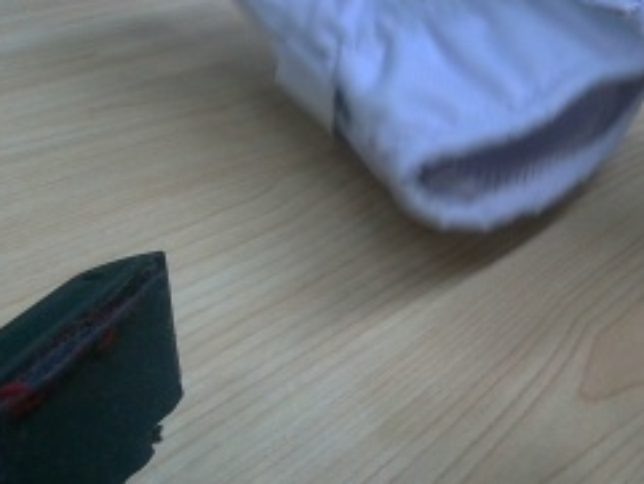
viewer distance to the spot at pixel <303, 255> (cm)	19.0
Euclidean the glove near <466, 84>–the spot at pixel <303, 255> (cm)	7.3
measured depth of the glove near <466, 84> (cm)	16.6
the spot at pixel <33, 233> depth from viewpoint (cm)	20.3
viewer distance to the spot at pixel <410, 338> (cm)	16.2
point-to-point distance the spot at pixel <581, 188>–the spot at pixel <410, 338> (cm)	10.4
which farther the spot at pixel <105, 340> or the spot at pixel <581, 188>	spot at pixel <581, 188>
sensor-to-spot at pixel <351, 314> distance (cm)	17.0
